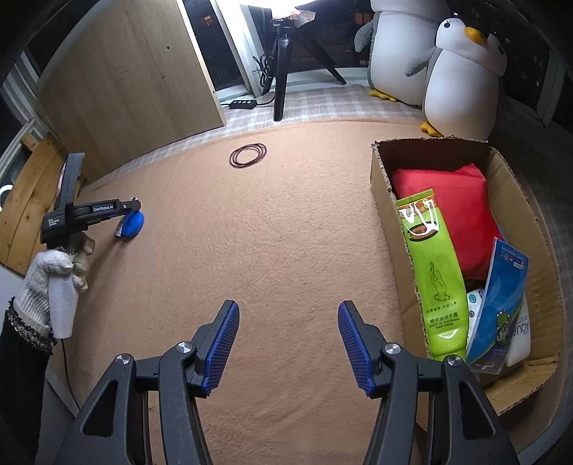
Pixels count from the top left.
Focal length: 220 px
which nearer pixel x=265, y=337 or pixel x=189, y=389 = pixel x=189, y=389
which farther pixel x=347, y=240 or pixel x=147, y=227 = pixel x=147, y=227
pixel x=401, y=147–pixel x=347, y=240 distance (millimeters) = 113
pixel x=401, y=147 z-depth (millimeters) = 185
pixel x=328, y=208 distance from viewpoint (millimeters) = 239
3D dist pixel x=328, y=208 to pixel x=189, y=389 (millimeters) = 218
pixel x=264, y=332 camera range (millimeters) = 198
distance from pixel x=265, y=337 to pixel x=264, y=332 (millimeters) = 5
